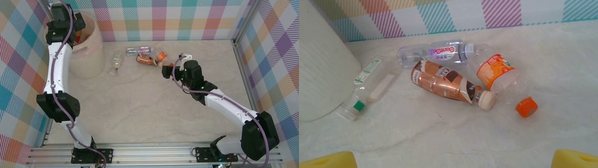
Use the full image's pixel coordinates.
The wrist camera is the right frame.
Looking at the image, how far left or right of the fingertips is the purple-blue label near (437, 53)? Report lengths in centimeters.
2.9 left
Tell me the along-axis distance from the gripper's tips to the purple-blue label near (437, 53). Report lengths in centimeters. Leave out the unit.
33.5
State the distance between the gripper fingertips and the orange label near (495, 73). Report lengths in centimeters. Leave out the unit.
25.4
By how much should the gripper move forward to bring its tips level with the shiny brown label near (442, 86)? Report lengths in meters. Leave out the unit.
0.250
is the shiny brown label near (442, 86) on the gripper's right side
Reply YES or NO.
NO
